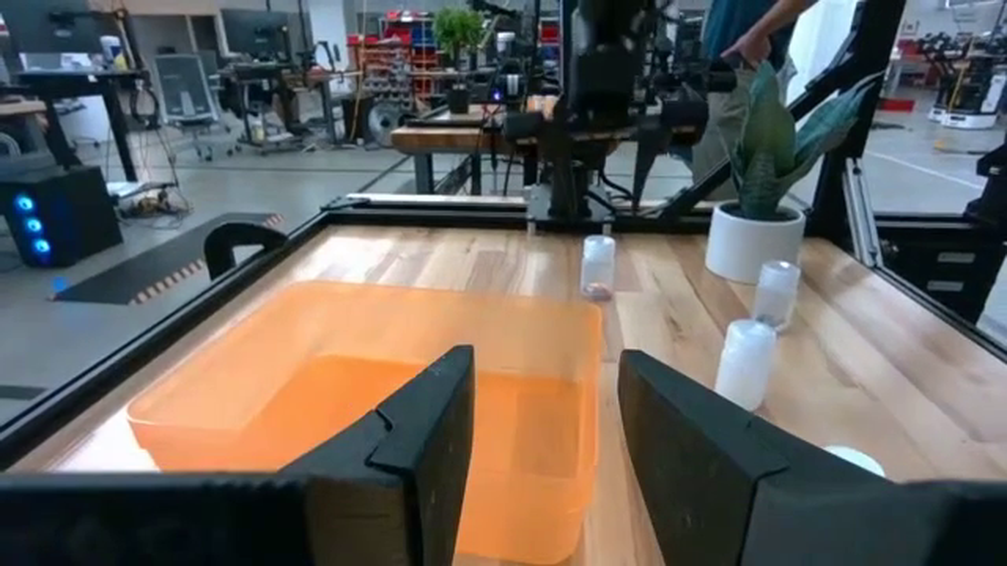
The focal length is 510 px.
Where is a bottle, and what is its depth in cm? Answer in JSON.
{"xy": [749, 343], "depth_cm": 35.3}
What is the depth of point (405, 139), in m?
1.598
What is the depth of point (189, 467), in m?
0.272
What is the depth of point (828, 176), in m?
0.681
